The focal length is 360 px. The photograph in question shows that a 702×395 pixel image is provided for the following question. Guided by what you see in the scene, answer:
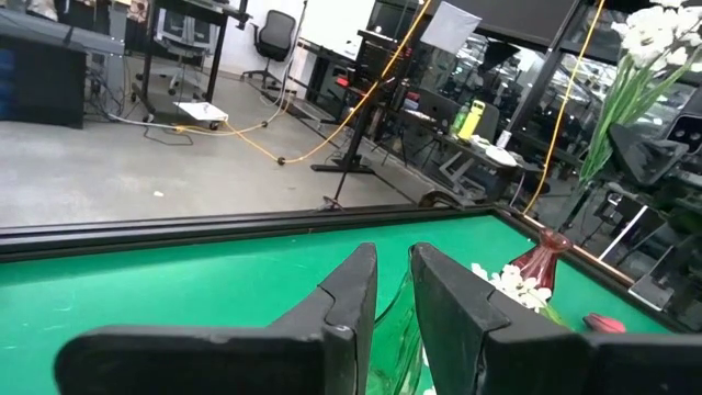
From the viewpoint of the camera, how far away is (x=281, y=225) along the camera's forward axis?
0.408 metres

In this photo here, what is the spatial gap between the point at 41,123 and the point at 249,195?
1.239 metres

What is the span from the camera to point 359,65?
2.367 m

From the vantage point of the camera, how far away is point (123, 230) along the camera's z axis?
30.5 cm

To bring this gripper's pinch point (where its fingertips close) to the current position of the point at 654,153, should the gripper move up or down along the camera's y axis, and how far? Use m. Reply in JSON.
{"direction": "up", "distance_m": 0.073}

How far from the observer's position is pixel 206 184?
2040mm

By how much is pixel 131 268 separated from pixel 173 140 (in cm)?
239.8

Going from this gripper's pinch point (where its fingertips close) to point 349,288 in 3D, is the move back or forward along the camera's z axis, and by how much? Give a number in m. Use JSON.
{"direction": "back", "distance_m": 0.036}

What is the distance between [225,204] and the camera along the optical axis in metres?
1.934

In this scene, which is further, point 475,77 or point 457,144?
point 475,77

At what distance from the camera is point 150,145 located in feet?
7.281

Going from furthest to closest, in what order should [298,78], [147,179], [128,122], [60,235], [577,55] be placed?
[298,78]
[577,55]
[128,122]
[147,179]
[60,235]

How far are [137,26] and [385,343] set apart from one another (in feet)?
11.520

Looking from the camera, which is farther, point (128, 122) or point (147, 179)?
point (128, 122)

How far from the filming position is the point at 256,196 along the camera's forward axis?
212.4 centimetres

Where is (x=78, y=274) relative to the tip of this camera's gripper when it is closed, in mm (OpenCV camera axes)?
(-218, 37, 155)

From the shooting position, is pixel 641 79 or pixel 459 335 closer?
pixel 459 335

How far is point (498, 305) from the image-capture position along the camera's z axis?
0.216 ft

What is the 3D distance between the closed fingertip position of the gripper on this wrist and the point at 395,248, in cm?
38.1

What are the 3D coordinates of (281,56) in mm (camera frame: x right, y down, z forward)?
(-934, -1841, 4513)

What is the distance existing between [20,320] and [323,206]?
2101 millimetres

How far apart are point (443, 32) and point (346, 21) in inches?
47.26

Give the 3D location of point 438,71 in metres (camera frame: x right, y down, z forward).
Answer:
(0.858, -1.323, 3.632)

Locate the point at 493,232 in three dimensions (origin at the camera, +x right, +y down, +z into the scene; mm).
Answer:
(263, 59, 672)

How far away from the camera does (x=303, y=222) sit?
0.432m

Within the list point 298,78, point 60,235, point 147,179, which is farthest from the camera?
point 298,78

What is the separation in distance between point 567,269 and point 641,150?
340 millimetres
